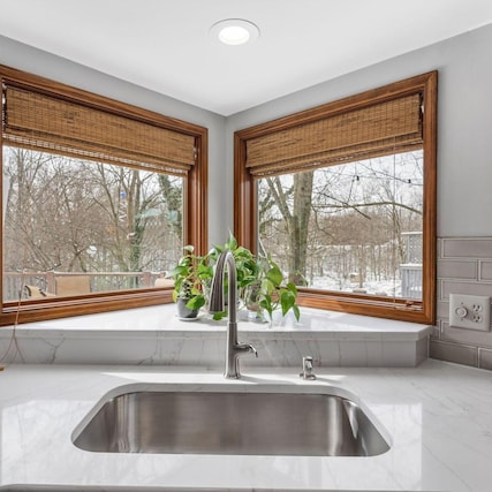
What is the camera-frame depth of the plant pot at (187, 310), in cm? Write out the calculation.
Edges: (187, 298), (187, 319)
Actual size parallel to the image plane ~ 9.3 cm
Size in pixels = 319 - 298 = 21 px
Focal length ~ 380 px
Depth = focal length * actual size / size in pixels = 380 * 9.3 / 21 = 168.3 cm
